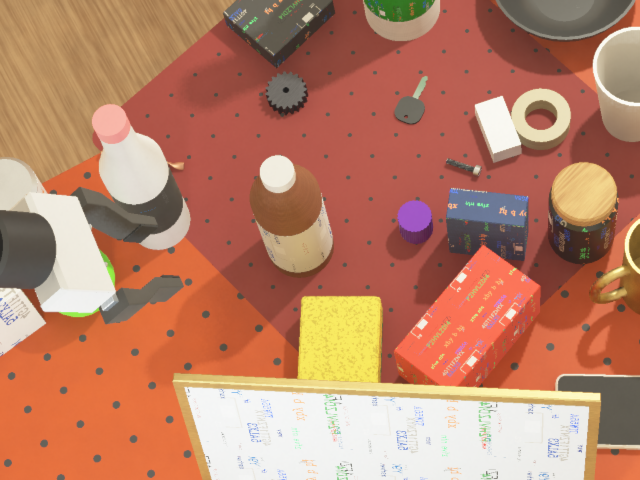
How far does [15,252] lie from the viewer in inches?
50.65

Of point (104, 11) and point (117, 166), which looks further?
point (104, 11)

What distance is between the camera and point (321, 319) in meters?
1.656

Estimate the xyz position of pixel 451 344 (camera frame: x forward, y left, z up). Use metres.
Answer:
(1.596, -0.117, -0.093)

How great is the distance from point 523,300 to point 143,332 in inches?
14.48

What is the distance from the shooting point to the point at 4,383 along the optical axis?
1706 mm

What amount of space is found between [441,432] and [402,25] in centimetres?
46.5

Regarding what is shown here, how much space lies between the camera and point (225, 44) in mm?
1815

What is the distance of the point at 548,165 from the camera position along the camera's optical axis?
1728 millimetres

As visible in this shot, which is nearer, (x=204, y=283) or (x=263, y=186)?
(x=263, y=186)

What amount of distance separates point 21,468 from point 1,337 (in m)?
0.124

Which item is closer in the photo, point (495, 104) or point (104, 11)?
point (495, 104)

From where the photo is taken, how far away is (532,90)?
5.703 feet

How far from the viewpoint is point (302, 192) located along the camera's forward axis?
1.583 m

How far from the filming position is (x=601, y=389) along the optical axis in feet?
5.358

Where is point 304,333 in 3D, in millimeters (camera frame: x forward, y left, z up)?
(1653, 14, -86)

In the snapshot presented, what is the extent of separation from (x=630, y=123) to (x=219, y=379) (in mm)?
486
